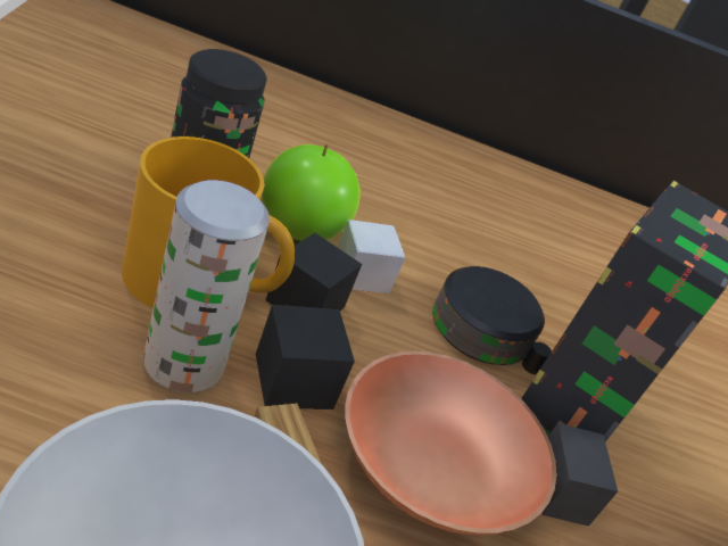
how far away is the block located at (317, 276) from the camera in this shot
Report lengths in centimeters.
57.2 cm

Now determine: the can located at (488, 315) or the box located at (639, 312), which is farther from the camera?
the can

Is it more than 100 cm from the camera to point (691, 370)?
no

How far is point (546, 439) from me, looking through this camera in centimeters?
53.5 cm

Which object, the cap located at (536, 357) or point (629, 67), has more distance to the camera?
point (629, 67)

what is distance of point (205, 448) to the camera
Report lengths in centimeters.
43.9 cm

